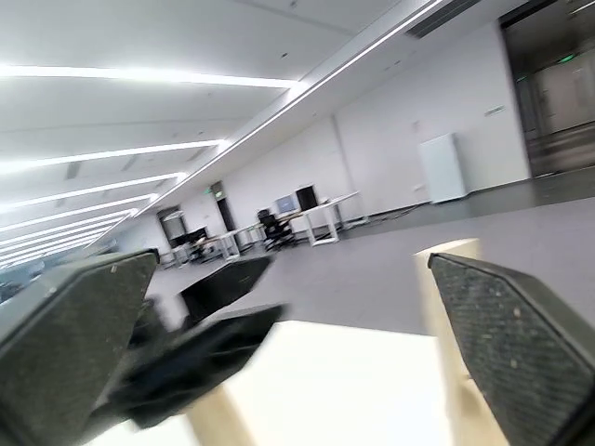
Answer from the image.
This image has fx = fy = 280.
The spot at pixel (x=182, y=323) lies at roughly 8 inches from the camera.
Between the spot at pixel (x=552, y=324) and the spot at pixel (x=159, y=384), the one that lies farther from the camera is the spot at pixel (x=159, y=384).
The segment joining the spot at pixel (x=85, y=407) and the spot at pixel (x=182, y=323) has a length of 6 inches.
